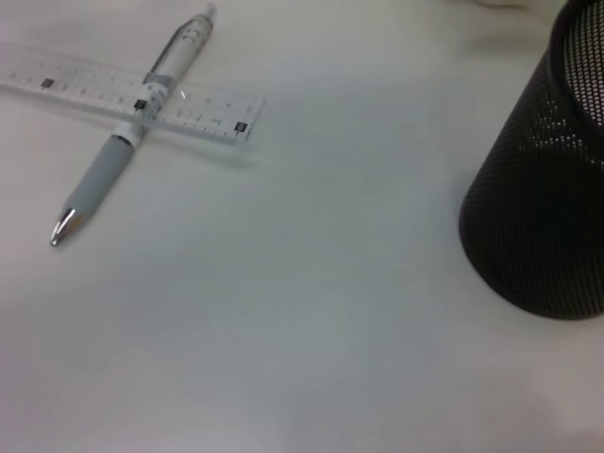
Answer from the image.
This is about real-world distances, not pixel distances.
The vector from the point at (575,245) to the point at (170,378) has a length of 15cm.
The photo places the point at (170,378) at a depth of 22cm.
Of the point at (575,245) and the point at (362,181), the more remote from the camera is the point at (362,181).
